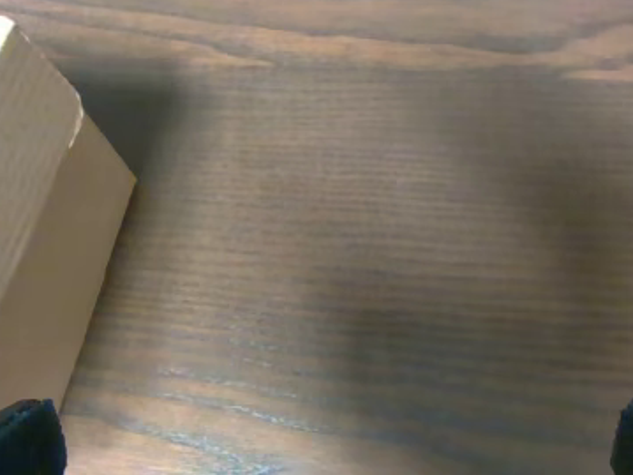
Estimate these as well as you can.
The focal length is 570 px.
Between point (536, 350) and point (487, 165), which is nearer the lens?
Point (536, 350) is nearer.

Guess how far point (540, 417) is from the lens. Measure in cm.
Its depth is about 20.6 cm.

How far does point (201, 336) lie from the point of view of this shot? Measure in cm.
Roughly 23.0 cm.

Point (170, 216) is how far from the camera? Measure in cm.
Maybe 25.3 cm.

Does point (357, 357) fall at a range of less than 10 cm from the camera?
no

How far away does point (357, 304) sit from the point where this was shot? Measure in cm.
Close to 22.9 cm.

